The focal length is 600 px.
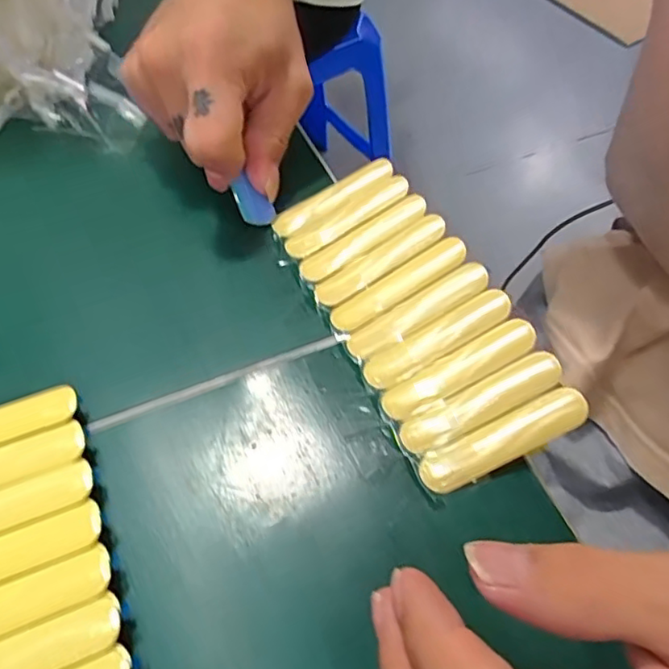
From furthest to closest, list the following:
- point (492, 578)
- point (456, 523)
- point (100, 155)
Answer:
point (100, 155) > point (456, 523) > point (492, 578)

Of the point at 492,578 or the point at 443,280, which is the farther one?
the point at 443,280

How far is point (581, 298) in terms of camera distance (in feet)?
1.377

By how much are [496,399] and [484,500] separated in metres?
0.036

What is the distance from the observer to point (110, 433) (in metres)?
0.220

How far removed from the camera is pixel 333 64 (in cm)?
96.9

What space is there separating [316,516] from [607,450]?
0.272 meters

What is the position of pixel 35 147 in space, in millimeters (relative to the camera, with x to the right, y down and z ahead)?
(-160, -100, 322)

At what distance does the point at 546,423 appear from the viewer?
8.27 inches

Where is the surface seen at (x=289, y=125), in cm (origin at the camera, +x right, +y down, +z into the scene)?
(-2.1, -9.6, 27.6)

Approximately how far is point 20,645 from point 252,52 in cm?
22.7

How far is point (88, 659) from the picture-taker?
0.170 m

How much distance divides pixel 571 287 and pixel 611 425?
0.333 ft

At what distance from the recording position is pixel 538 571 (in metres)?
0.134

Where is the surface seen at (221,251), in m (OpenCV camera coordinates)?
(-0.051, -0.038, 0.273)

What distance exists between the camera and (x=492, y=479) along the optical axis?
0.684 ft

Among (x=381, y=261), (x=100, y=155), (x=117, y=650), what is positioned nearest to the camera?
(x=117, y=650)

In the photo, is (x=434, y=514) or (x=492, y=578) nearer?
(x=492, y=578)

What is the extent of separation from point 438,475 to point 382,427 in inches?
1.03

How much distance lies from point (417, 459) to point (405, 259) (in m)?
0.086

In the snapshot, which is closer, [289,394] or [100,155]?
[289,394]

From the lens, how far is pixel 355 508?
8.14 inches

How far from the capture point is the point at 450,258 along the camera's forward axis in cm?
24.9
